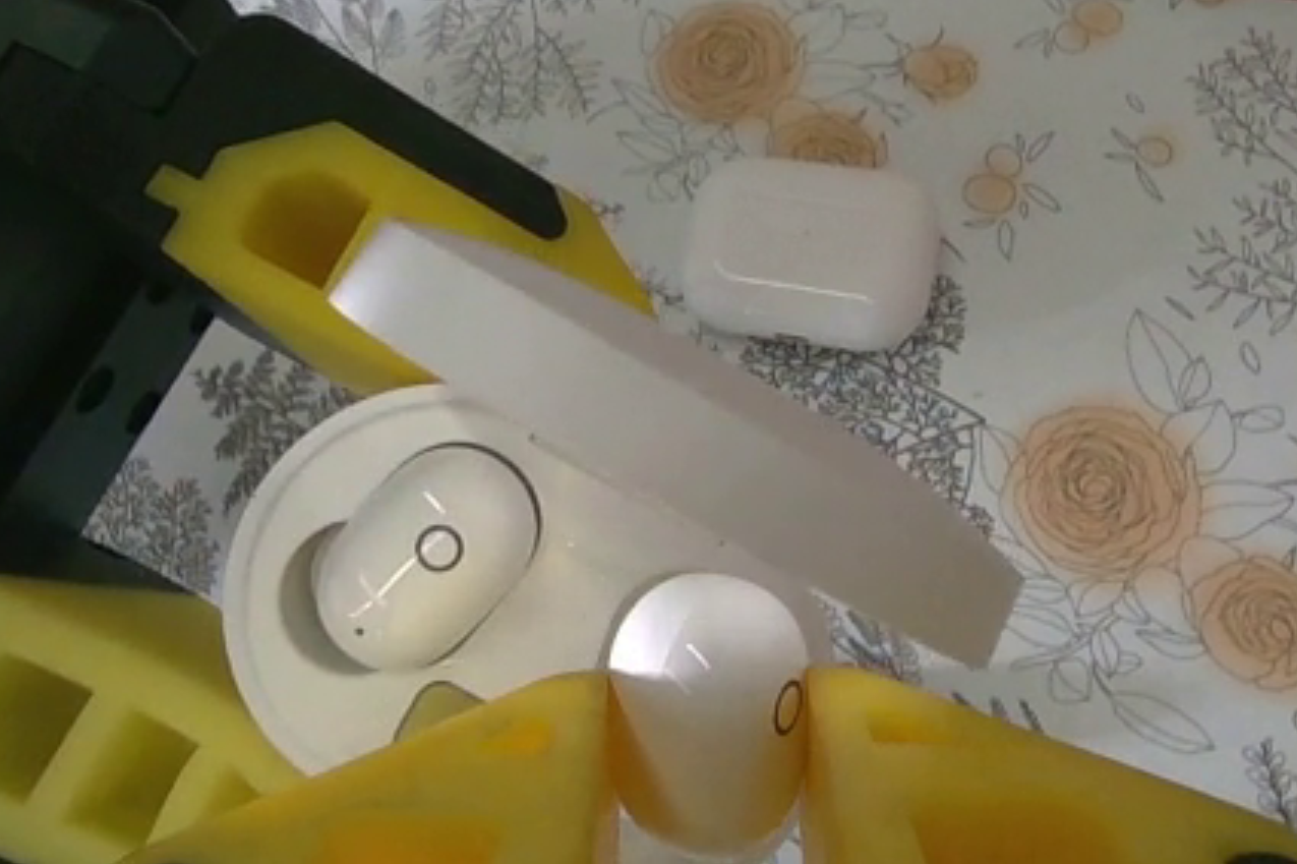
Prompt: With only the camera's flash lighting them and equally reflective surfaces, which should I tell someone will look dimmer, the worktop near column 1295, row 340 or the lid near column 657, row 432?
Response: the worktop

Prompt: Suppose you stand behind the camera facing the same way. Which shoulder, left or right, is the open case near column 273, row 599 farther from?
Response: right

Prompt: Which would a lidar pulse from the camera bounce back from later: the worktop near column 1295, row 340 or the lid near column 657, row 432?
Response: the worktop

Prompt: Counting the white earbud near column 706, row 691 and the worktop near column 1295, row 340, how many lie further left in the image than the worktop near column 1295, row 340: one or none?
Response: one

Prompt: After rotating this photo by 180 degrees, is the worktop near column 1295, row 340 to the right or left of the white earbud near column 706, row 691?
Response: left

